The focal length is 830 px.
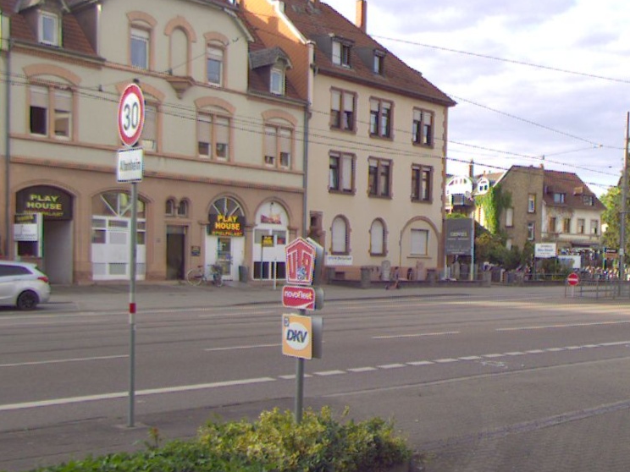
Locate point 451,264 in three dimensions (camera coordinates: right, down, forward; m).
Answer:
(9.94, 1.99, 59.71)

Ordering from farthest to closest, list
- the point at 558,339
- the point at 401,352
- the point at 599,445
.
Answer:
the point at 558,339, the point at 401,352, the point at 599,445

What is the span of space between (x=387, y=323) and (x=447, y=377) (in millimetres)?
7932

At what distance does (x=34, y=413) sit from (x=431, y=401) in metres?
4.55

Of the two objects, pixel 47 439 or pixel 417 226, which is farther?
pixel 417 226

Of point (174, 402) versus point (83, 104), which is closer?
point (174, 402)

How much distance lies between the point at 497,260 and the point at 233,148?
2554 cm

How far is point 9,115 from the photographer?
3488cm

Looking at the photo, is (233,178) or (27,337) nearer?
(27,337)

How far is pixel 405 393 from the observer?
1063cm

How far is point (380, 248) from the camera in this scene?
49.5m

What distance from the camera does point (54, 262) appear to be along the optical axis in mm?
37787

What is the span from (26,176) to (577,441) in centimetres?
3123

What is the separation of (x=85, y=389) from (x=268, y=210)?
3315 centimetres

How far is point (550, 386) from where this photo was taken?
11.3 m

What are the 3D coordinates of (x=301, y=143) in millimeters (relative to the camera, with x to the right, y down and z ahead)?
(-600, -4719, 45210)

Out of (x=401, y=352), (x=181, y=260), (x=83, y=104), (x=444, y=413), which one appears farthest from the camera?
(x=181, y=260)

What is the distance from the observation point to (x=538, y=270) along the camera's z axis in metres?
60.6

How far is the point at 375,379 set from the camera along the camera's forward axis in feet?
39.8

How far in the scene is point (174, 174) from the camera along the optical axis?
39898 mm

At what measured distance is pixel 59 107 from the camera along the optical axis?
1534 inches

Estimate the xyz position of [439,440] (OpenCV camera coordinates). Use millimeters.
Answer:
(1211, 1917, 7945)

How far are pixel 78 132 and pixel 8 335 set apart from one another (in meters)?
21.4
